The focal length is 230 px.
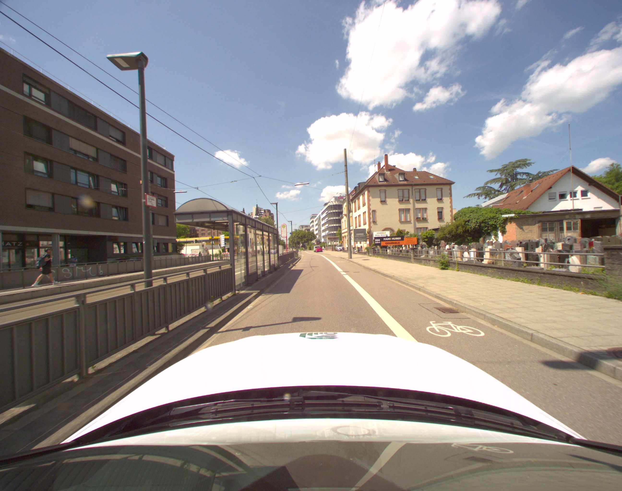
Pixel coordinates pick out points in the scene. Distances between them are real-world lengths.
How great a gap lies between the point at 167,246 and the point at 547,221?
46182 mm

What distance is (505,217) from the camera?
21854 mm

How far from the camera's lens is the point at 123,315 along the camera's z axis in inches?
125

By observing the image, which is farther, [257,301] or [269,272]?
[269,272]

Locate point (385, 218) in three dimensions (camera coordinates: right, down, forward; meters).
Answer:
(11.95, -4.24, 39.47)

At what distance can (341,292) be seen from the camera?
25.2ft

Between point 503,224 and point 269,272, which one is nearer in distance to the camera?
point 269,272

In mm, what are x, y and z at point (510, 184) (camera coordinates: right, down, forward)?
(57986, -17634, 69227)

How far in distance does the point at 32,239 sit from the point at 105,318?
28.9m

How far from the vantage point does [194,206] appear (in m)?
7.27

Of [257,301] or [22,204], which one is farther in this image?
[22,204]

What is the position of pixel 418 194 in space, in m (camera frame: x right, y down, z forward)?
(17.66, -8.43, 40.01)

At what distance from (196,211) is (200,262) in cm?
2199

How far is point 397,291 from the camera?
7.69 meters

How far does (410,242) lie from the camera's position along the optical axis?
26.3 metres

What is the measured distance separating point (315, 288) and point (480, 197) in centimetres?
8632

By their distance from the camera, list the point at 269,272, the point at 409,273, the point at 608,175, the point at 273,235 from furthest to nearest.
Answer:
1. the point at 608,175
2. the point at 273,235
3. the point at 269,272
4. the point at 409,273

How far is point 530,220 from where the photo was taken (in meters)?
21.0

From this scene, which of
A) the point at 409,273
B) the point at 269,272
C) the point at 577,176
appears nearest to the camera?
the point at 409,273

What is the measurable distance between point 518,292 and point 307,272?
31.7ft

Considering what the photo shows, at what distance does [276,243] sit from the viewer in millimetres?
15293

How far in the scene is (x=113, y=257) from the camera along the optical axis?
86.9ft

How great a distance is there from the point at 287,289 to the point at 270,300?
1.74 m
